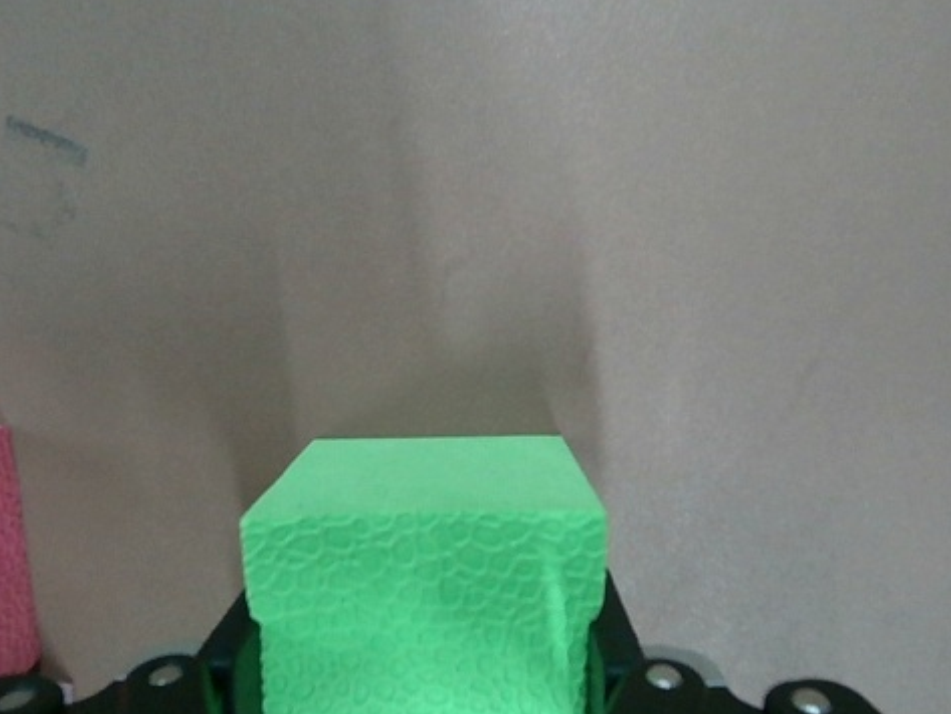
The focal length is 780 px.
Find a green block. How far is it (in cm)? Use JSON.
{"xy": [425, 574], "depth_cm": 12.9}
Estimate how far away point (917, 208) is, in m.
0.18
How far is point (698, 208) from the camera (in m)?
0.18
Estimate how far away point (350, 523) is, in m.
0.13
